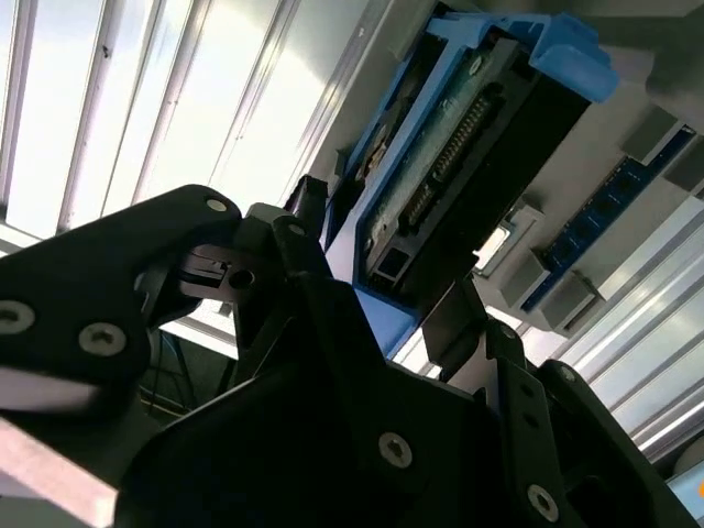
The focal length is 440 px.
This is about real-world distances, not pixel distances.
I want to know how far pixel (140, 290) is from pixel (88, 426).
2.7 cm
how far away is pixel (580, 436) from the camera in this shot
9.9 cm
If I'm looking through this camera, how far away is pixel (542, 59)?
8.5 cm
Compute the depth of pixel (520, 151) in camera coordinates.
10.1 cm
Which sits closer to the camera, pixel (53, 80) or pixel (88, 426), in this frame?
pixel (88, 426)
